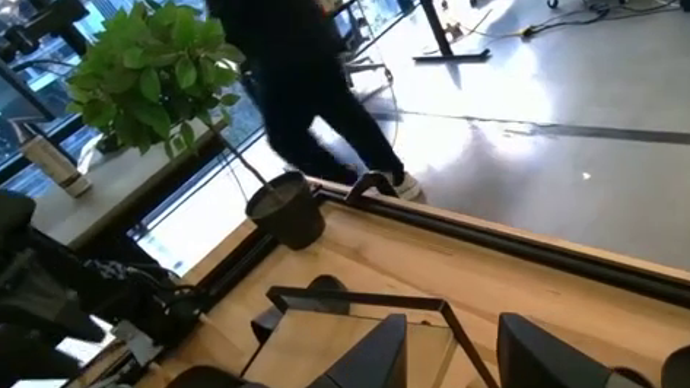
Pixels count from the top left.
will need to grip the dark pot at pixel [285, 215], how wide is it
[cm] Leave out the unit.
11.4
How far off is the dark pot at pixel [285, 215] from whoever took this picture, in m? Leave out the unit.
0.776
